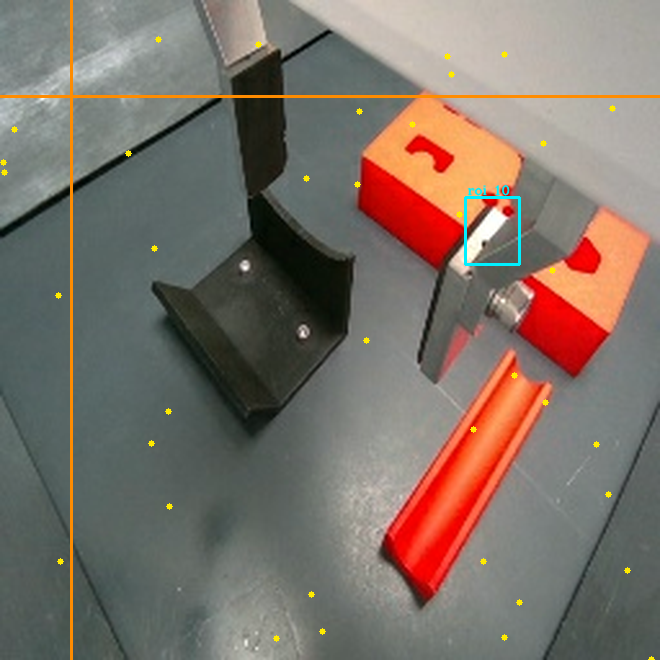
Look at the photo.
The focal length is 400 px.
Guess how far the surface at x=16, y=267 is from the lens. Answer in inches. 14.6
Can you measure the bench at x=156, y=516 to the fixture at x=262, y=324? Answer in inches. 5.3
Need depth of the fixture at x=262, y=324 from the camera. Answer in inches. 13.3
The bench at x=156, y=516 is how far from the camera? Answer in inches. 10.8
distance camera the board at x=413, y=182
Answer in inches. 14.0
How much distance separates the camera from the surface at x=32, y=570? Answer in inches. 9.3
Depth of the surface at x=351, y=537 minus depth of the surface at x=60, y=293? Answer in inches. -3.4
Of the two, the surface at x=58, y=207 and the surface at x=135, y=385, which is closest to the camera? surface at x=135, y=385
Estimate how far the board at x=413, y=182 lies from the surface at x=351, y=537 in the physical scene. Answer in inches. 9.0
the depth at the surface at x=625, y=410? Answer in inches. 12.5
